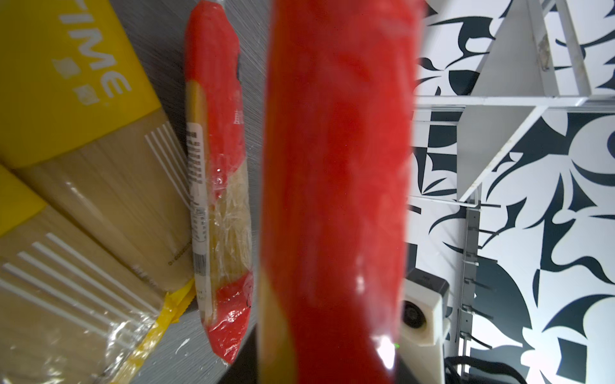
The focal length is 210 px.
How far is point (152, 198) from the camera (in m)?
0.16
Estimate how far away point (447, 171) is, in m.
0.75
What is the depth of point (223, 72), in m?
0.16
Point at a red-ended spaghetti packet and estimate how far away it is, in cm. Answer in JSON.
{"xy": [214, 107], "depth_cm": 16.4}
